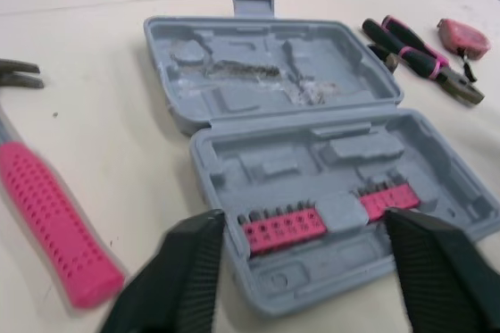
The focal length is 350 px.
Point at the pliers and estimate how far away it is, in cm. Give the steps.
Location: (393, 36)
Edges: (369, 18), (480, 101)
Size in pixels = √((480 - 369)² + (101 - 18)²) = 139 px
Actual size ≈ 15.6 cm
Depth = focal length · actual size / size in pixels = 350 · 15.6 / 139 = 39.3 cm
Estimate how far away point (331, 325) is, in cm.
18.7
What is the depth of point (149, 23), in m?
0.28
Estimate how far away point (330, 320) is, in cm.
18.8
